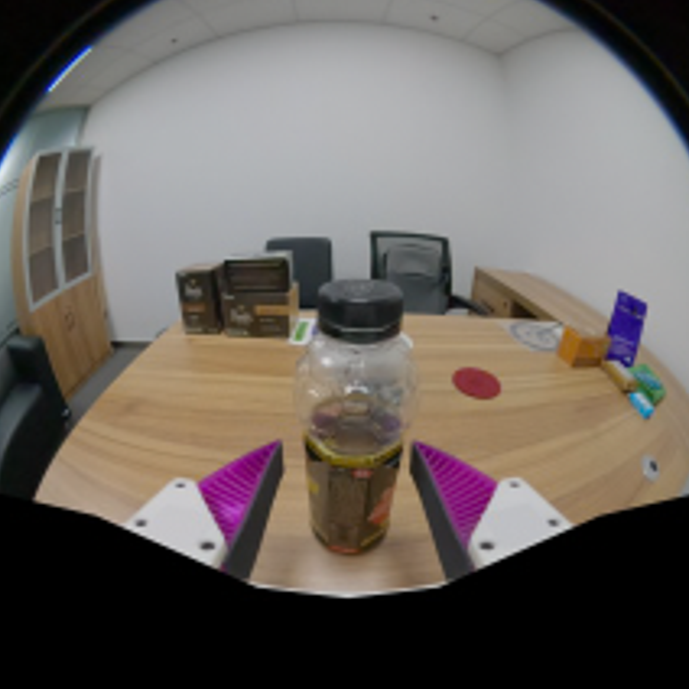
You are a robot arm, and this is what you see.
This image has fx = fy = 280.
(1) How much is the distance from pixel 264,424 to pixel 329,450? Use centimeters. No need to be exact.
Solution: That's roughly 24 centimetres.
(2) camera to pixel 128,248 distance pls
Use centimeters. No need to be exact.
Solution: Estimated at 156 centimetres.
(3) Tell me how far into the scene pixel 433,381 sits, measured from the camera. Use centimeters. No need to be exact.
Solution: Approximately 46 centimetres.
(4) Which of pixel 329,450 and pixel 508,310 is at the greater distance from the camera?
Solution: That would be pixel 508,310.
